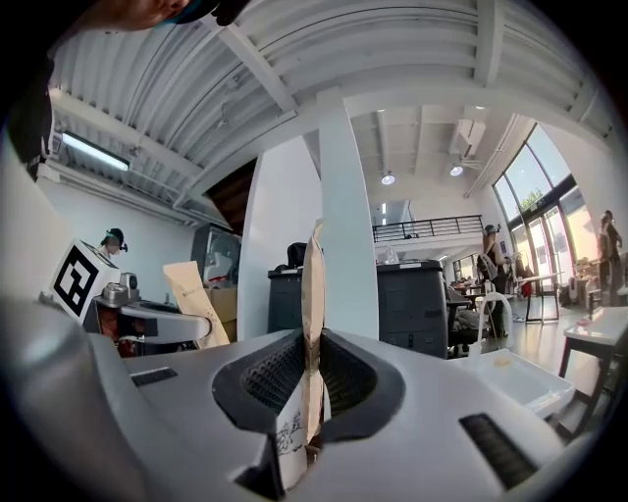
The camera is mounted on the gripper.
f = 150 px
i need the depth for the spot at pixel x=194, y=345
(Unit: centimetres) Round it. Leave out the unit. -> 13
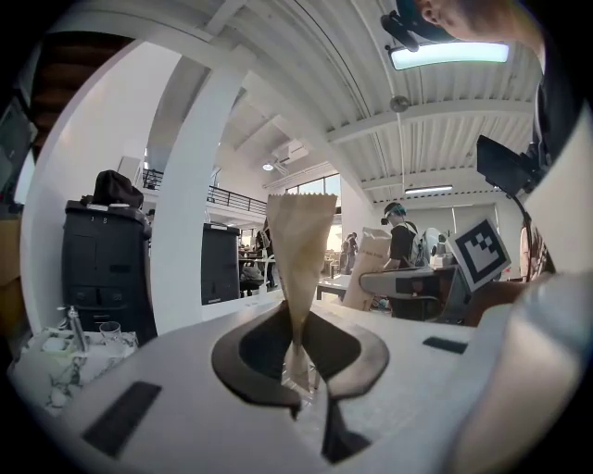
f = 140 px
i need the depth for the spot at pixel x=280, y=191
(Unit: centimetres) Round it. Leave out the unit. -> 803
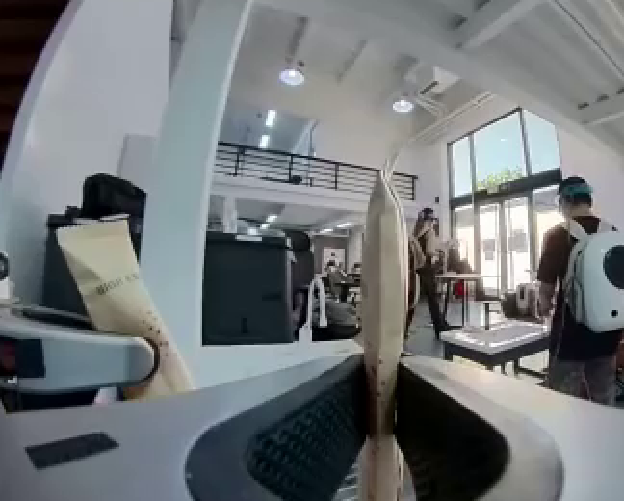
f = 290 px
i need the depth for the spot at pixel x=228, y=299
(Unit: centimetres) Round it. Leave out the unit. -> 151
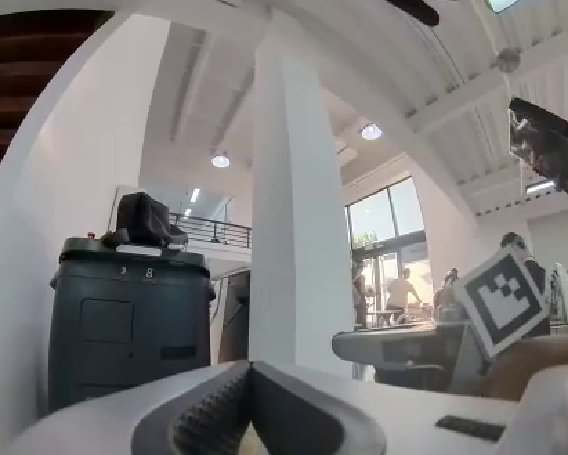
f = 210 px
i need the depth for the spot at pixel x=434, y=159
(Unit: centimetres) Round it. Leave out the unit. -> 217
